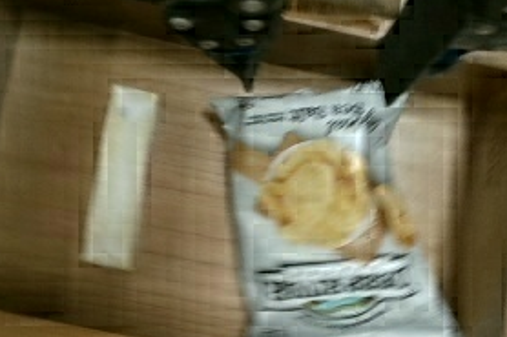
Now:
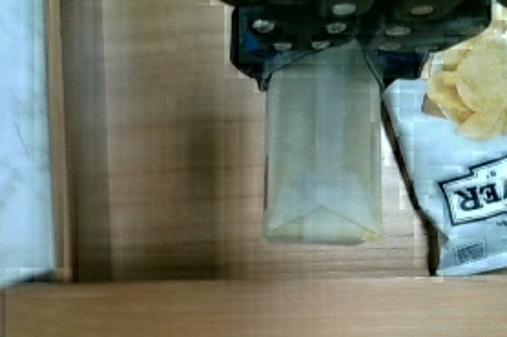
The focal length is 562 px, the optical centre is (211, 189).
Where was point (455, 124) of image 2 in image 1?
[277, 226]
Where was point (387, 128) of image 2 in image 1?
[230, 212]
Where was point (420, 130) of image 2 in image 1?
[252, 223]
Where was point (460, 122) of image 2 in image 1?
[281, 226]
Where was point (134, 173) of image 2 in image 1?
[8, 199]
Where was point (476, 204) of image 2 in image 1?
[282, 297]
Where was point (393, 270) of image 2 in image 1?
[209, 335]
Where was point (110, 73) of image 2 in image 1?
[10, 108]
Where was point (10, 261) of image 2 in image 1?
out of view
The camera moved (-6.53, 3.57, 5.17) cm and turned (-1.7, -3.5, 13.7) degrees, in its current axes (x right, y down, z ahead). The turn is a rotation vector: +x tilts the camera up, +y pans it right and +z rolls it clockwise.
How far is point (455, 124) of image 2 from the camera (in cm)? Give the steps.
Match in image 1: (277, 226)
Lens distortion: small
Corrected for the turn = (277, 226) rotated by (1.7, 3.5, -13.7) degrees = (317, 189)
Disparity in x = 317 − 455 = -138 px
Pixels from centre = 317 − 211 = 106 px
Depth = (focal length × move right − pixels from centre × move ahead) / disparity = (562 × (-6.53) − 106 × 5.17) / (-138) = (-3669.86 − 548.02) / (-138) = -4217.88 / (-138) = 30.6 cm
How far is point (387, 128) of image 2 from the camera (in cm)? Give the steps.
Match in image 1: (230, 212)
Lens distortion: small
Corrected for the turn = (230, 212) rotated by (1.7, 3.5, -13.7) degrees = (267, 186)
Disparity in x = 267 − 387 = -120 px
Pixels from centre = 267 − 211 = 56 px
Depth = (focal length × move right − pixels from centre × move ahead) / disparity = (562 × (-6.53) − 56 × 5.17) / (-120) = (-3669.86 − 289.52) / (-120) = -3959.38 / (-120) = 33.0 cm
